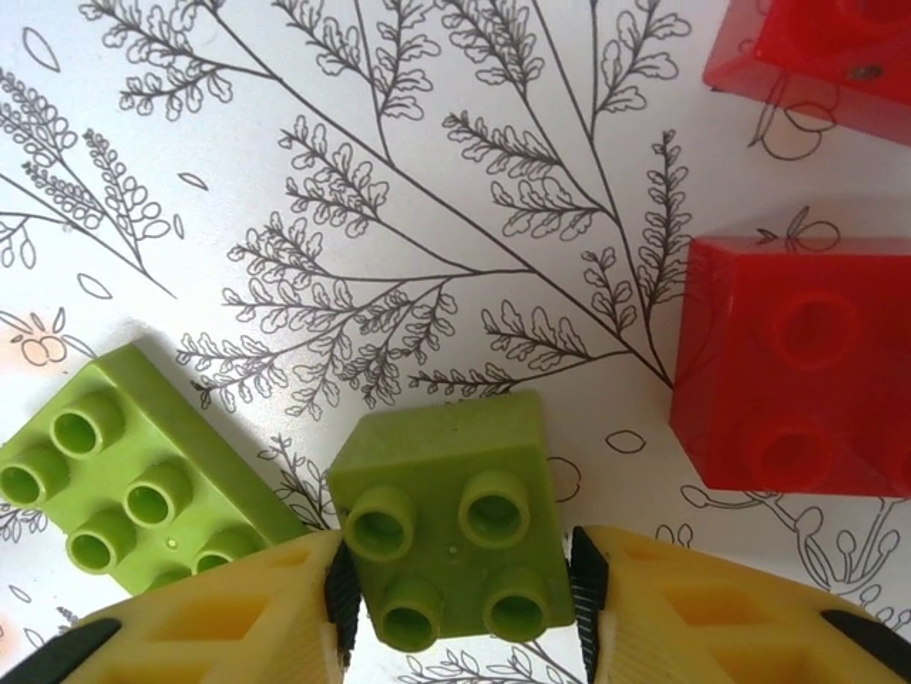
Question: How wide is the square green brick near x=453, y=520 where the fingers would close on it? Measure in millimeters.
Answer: Approx. 30mm

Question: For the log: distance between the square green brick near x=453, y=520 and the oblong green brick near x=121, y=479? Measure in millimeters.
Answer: Approx. 59mm

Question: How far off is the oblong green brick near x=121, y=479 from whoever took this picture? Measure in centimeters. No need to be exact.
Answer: Approx. 9cm

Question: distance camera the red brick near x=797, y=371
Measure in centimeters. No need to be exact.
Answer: Approx. 7cm

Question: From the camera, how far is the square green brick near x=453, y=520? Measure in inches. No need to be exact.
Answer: Approx. 3in

